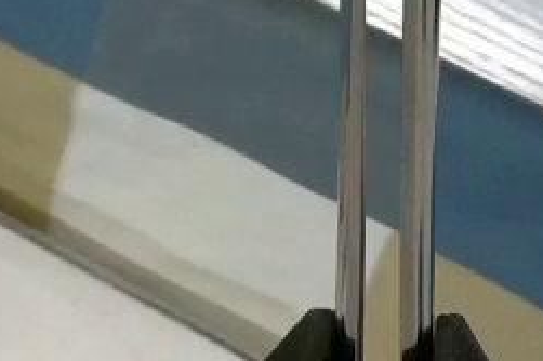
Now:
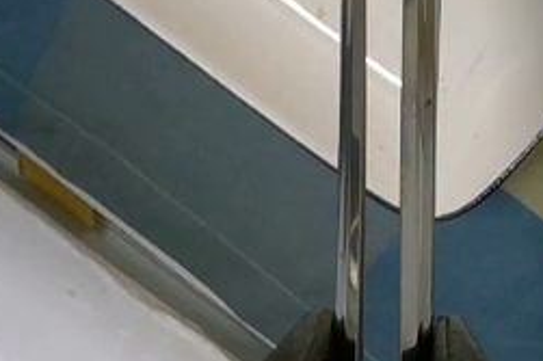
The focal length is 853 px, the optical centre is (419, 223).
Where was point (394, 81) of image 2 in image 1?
out of view
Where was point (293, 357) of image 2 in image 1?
on the gripper
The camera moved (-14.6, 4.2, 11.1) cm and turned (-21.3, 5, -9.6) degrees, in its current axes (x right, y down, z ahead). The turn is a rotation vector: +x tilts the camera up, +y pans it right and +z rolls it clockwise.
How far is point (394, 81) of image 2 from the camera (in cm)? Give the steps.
Same point in image 1: out of view, so can't triangulate
Depth ~ 25.3 cm
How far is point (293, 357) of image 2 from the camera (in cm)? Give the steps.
Same point in image 1: it moves with the camera, so can't triangulate
Depth ~ 11.9 cm
